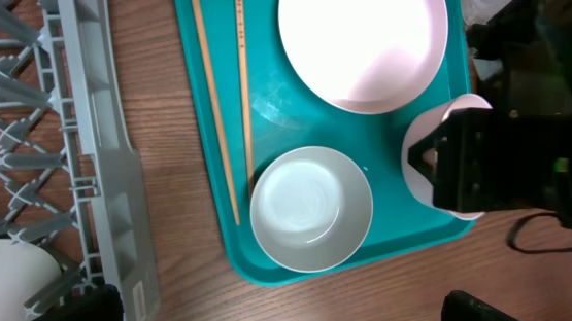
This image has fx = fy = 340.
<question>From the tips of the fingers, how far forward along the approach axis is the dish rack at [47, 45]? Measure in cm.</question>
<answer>approx. 23.8 cm</answer>
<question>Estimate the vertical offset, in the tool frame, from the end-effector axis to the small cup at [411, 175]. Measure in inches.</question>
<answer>2.1 in down</answer>
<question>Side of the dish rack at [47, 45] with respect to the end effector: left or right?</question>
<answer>left</answer>
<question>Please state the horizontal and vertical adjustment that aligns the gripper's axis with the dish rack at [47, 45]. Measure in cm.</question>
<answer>20.3 cm to the left, 5.5 cm up</answer>
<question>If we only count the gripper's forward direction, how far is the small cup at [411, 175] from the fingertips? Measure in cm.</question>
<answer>approx. 20.8 cm</answer>
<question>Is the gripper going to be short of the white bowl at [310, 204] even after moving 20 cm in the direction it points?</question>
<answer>yes</answer>
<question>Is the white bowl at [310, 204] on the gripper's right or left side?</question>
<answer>right</answer>
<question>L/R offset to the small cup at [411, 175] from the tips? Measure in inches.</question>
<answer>4.6 in to the right</answer>
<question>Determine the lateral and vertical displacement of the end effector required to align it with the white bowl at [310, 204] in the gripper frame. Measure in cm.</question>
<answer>2.9 cm to the right, 10.3 cm down</answer>
